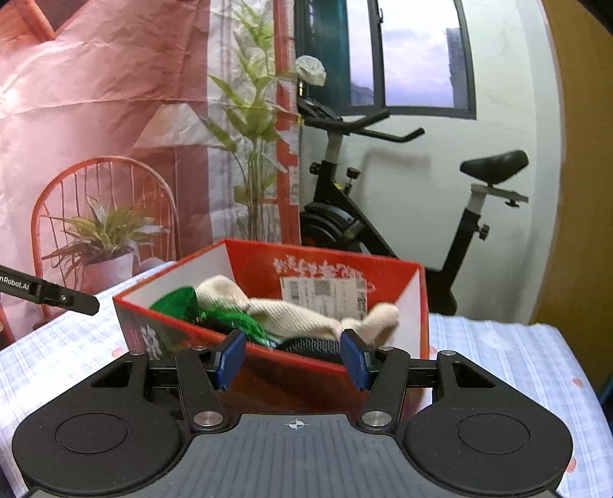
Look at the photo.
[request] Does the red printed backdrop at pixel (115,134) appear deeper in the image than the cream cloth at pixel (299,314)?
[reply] Yes
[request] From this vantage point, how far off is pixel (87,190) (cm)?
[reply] 51.4
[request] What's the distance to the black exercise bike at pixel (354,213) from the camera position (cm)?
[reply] 107.2
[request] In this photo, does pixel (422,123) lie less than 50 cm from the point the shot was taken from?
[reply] No
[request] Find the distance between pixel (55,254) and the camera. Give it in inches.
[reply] 19.0
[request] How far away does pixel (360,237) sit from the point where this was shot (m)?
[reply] 1.080
